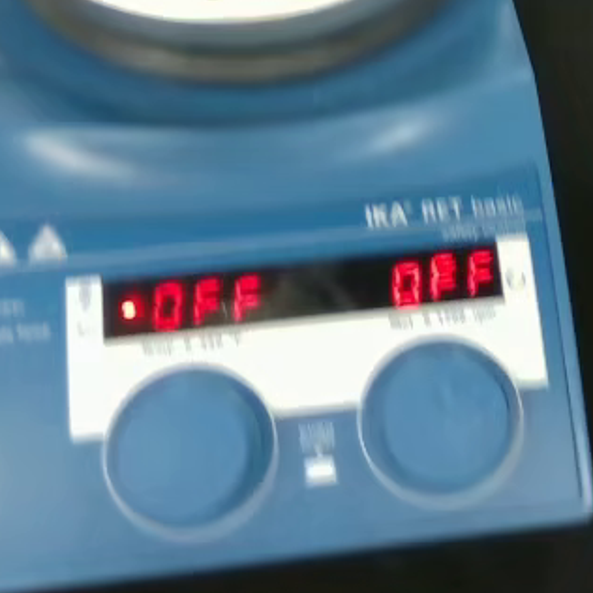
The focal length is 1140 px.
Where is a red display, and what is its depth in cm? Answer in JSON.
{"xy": [447, 274], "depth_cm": 30.3}
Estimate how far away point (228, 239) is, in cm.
30.2
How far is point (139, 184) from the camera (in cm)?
30.6
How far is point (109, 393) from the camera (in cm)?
28.6
